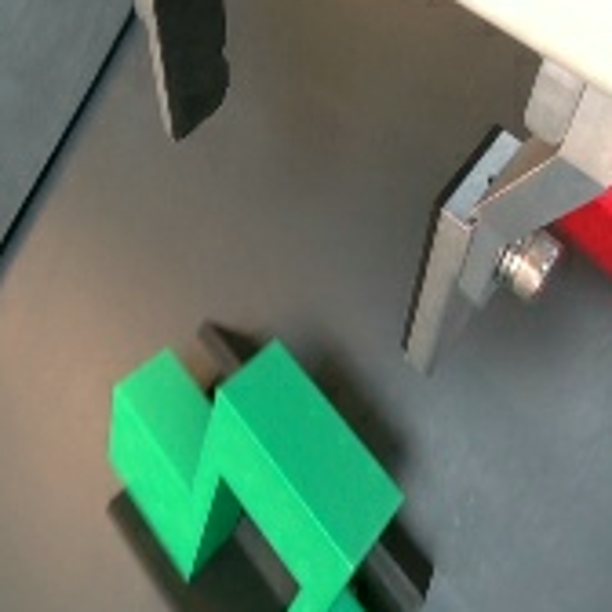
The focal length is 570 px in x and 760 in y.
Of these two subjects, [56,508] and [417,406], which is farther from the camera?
[56,508]

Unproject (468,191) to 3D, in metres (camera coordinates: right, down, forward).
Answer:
(0.029, -0.016, 0.106)

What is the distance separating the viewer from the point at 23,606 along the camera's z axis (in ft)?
1.01

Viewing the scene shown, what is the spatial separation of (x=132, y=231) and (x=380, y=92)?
0.14 m

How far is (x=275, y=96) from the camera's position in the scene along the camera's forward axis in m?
0.29

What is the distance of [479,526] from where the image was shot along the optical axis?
24.7 centimetres

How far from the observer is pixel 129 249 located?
0.31 m

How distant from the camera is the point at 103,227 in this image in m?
0.32

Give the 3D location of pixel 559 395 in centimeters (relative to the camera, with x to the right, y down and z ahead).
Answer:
(10.6, 2.8, 24.3)

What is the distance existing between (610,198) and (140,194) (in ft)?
0.74

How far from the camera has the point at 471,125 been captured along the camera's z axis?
263mm

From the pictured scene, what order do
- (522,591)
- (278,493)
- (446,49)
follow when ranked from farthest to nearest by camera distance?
(446,49), (522,591), (278,493)

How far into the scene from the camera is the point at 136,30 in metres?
0.32

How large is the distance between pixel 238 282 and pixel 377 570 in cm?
12.9

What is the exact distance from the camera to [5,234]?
0.34 m

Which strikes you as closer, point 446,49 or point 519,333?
point 519,333

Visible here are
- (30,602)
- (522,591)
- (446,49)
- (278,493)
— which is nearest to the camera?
(278,493)

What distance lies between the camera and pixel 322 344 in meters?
0.27

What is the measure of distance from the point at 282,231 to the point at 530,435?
133 mm

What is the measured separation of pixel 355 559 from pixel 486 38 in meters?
0.19

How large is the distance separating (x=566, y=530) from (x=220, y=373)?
16.3 centimetres

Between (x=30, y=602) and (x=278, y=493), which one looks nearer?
(x=278, y=493)

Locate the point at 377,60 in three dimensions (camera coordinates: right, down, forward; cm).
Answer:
(3.4, -8.9, 27.9)
